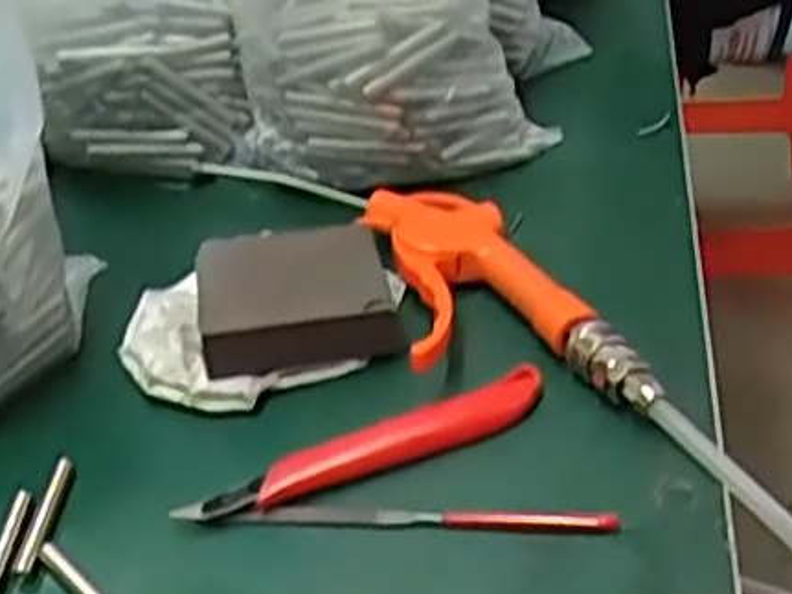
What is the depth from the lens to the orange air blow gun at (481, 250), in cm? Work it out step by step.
Edges: (372, 195), (663, 396)
Physical span across the line of sight ≈ 15.5 cm
Span in pixels = sqrt((663 - 372)^2 + (396 - 195)^2) = 354 px
Focal length ≈ 1160 px
Depth = focal length * physical span / span in pixels = 1160 * 15.5 / 354 = 50.8 cm
